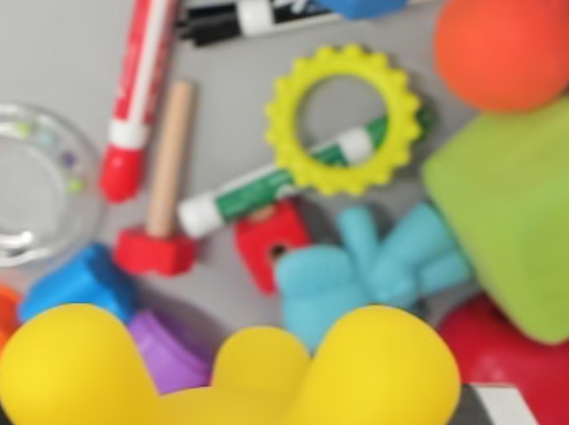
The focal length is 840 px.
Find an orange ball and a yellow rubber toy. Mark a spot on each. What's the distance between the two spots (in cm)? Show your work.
Orange ball: pixel (513, 29), depth ≈ 32.7 cm
Yellow rubber toy: pixel (349, 62), depth ≈ 37.1 cm
Gap in the image plane ≈ 5.7 cm
Depth gap = 37.1 - 32.7 = 4.4 cm
Total distance = √(gap in the image plane² + depth gap²) = √(5.7² + 4.4²) = 7.2 cm
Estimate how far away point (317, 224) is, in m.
0.407
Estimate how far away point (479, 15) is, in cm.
33.3
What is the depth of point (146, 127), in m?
0.383
